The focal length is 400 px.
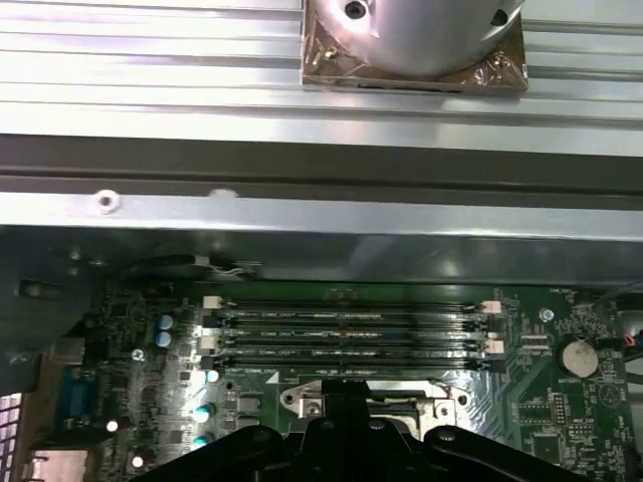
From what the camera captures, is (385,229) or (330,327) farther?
(330,327)

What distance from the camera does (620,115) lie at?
286 mm

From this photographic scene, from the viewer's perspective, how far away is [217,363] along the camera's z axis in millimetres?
203

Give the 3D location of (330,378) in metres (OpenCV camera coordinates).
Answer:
(0.005, 0.073, 0.218)

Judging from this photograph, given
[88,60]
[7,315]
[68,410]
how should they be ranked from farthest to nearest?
[88,60] > [68,410] > [7,315]

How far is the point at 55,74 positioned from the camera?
27.1 centimetres

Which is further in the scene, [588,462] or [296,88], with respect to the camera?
[296,88]

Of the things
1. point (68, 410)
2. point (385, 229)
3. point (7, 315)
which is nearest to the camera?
point (385, 229)

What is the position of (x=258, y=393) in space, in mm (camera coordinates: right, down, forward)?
(-34, 80, 215)

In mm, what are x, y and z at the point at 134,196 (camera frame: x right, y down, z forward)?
(-38, -10, 80)

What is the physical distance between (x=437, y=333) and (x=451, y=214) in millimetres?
158

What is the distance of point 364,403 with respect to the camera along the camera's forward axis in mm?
133

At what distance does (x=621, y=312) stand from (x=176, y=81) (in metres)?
0.334

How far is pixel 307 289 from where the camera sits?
22.7 centimetres

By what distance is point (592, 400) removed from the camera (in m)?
0.222

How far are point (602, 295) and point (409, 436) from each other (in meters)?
0.183

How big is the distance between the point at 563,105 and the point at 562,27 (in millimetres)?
65

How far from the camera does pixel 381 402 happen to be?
0.213 meters

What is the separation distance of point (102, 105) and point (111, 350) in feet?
0.542

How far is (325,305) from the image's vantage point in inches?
8.89

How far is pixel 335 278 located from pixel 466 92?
17.5cm

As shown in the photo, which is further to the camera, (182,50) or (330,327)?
(182,50)

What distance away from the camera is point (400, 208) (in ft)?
0.268
